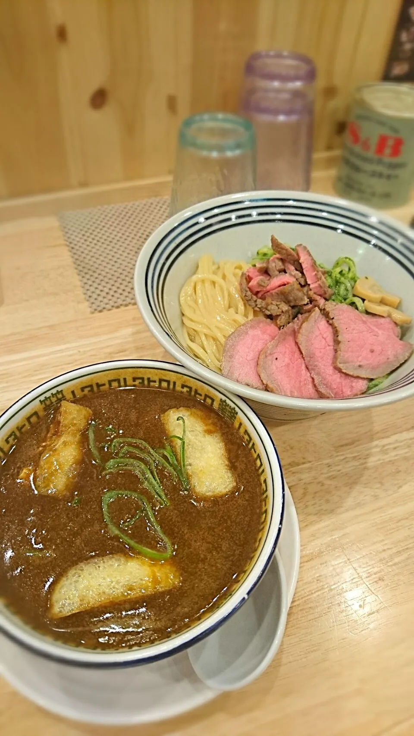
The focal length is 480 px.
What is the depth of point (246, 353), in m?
0.342
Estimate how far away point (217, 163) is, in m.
0.477
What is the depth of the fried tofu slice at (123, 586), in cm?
23.9
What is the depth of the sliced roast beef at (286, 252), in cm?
38.9
